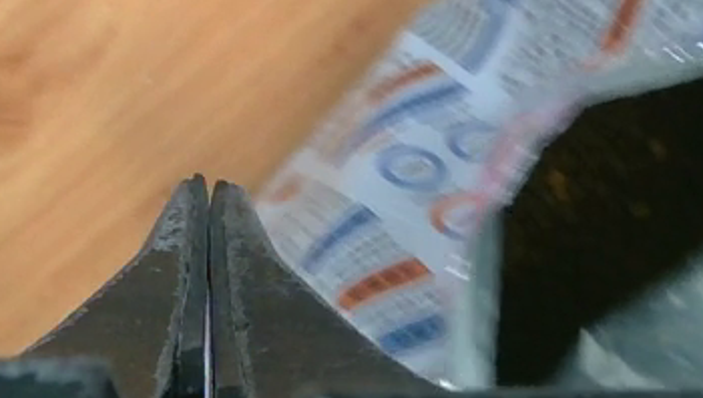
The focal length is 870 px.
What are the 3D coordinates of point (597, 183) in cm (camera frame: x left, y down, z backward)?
(-9.9, -0.8, -37.6)

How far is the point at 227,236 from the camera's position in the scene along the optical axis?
11.5cm

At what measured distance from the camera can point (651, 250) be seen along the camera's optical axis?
37.4 centimetres

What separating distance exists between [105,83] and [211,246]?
0.41 meters

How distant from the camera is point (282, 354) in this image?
81 millimetres

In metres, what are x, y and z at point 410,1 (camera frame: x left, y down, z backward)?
(-0.033, -0.114, -0.499)

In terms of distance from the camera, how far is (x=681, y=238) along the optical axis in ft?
1.23

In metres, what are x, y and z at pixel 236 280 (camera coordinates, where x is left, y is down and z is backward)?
(0.013, 0.009, -0.100)

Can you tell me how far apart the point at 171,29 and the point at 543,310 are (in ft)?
0.87

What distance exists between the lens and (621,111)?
0.38 meters

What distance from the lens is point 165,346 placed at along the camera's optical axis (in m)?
0.08

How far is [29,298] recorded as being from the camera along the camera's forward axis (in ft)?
1.60

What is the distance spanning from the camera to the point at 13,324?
0.49 metres

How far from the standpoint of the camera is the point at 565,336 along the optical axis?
37.3 centimetres
